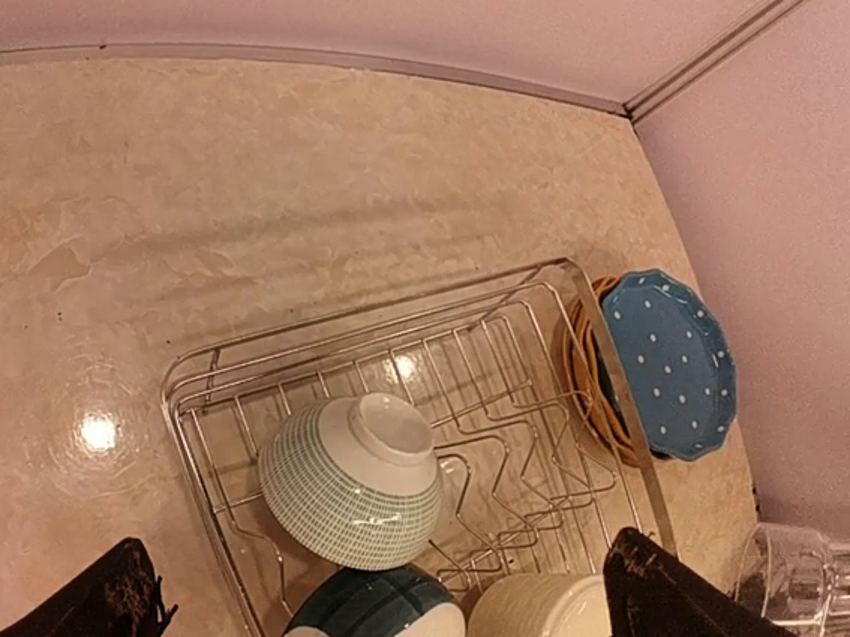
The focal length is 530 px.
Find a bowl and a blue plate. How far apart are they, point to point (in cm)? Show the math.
Bowl: pixel (348, 469), depth ~ 25.0 cm
Blue plate: pixel (672, 343), depth ~ 47.8 cm
Offset in the image plane ~ 31.9 cm
Depth offset = 47.8 - 25.0 = 22.8 cm
Distance = sqrt(offset in the image plane**2 + depth offset**2) = sqrt(31.9**2 + 22.8**2) = 39.2 cm
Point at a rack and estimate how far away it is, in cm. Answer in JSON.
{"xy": [511, 418], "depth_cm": 44.2}
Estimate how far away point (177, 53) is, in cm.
41.6
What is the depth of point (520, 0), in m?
0.49
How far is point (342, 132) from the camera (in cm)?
46.2
